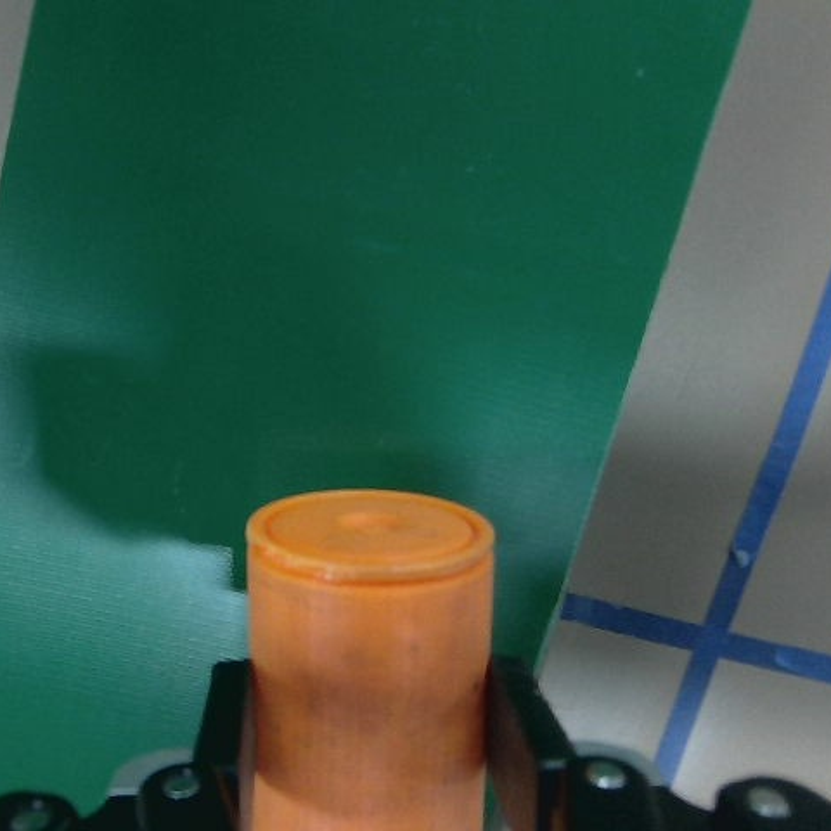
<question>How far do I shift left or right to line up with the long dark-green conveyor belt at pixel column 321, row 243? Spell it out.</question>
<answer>left by one centimetre</answer>
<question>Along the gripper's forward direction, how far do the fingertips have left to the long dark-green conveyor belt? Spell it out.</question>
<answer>three centimetres</answer>
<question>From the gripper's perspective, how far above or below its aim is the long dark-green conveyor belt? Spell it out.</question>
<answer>up by nine centimetres</answer>
